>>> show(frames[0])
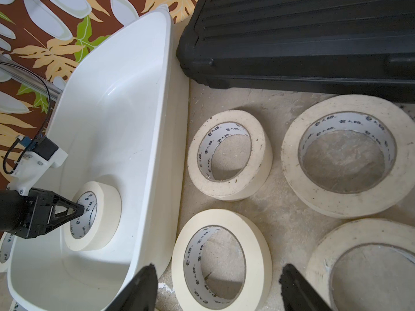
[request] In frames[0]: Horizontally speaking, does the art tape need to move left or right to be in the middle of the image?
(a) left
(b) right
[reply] (b)
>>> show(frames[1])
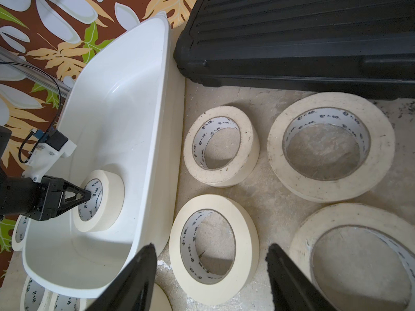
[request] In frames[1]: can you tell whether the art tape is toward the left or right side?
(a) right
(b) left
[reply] (b)
